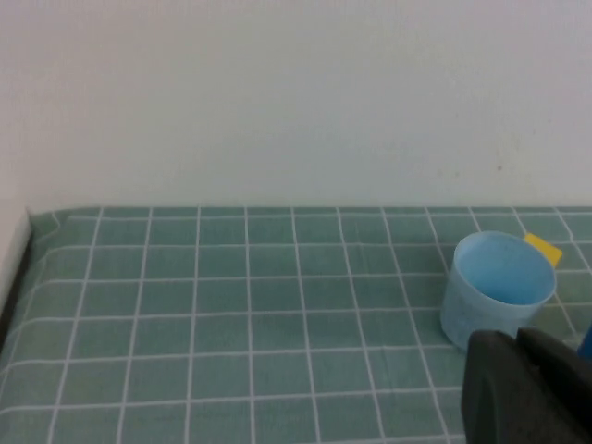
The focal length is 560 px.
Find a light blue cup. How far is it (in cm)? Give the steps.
Position in the image: (495, 289)
Edge pixels: (448, 338), (527, 242)
Size in pixels = sqrt((527 - 448)**2 + (338 - 242)**2) = 124 px
Real size ~ 10.6 cm
Depth = focal length * real size / size in pixels = 560 * 10.6 / 124 = 47.9 cm
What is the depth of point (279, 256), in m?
0.552
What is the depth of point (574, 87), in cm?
53.5
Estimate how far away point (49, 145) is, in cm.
53.4
